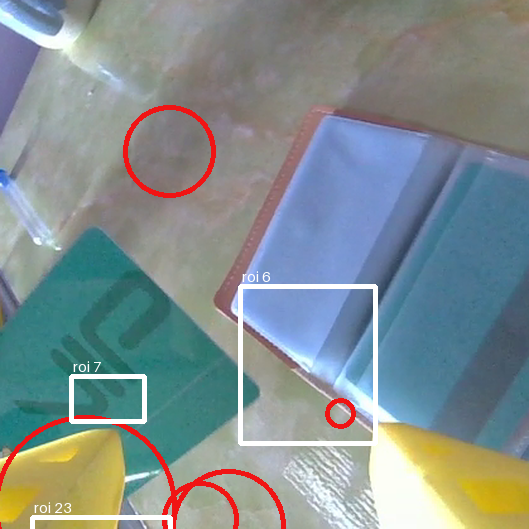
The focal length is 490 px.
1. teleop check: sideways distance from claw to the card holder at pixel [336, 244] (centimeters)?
Roughly 3.6 centimetres to the right.
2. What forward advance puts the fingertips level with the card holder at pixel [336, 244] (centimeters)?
10.5 centimetres in the pointing direction.
